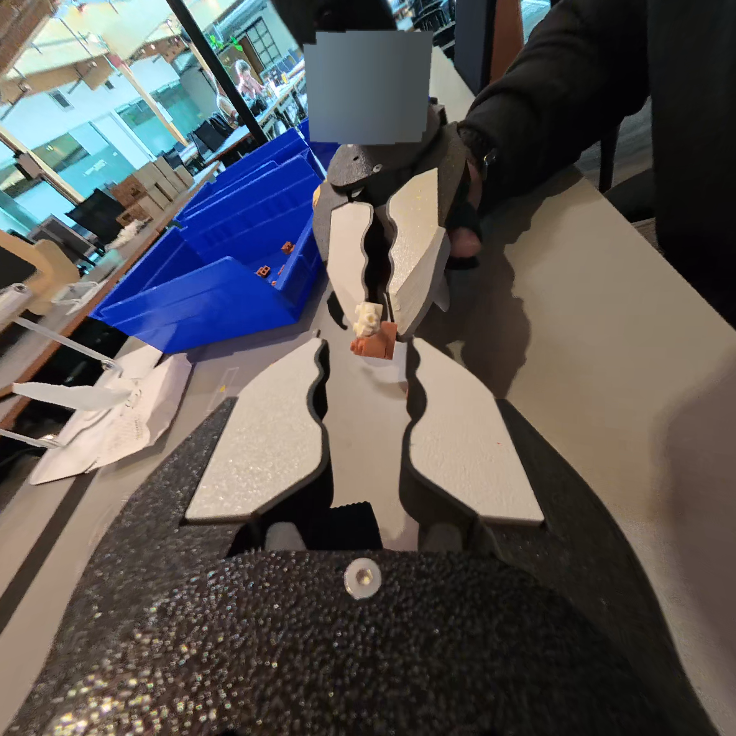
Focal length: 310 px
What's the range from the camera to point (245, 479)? roughly 68 millimeters
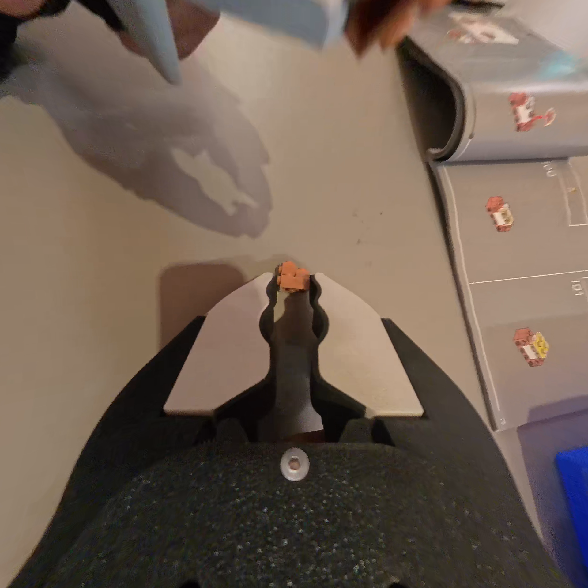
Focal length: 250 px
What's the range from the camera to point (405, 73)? roughly 198 millimeters
